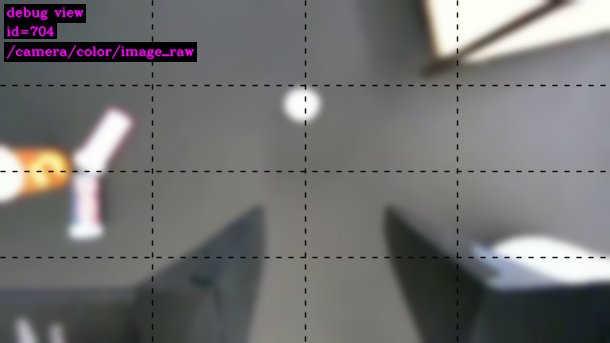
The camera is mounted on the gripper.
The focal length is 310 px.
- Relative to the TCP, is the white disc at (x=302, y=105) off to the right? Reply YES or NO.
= NO
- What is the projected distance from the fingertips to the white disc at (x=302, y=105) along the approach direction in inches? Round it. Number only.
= 9
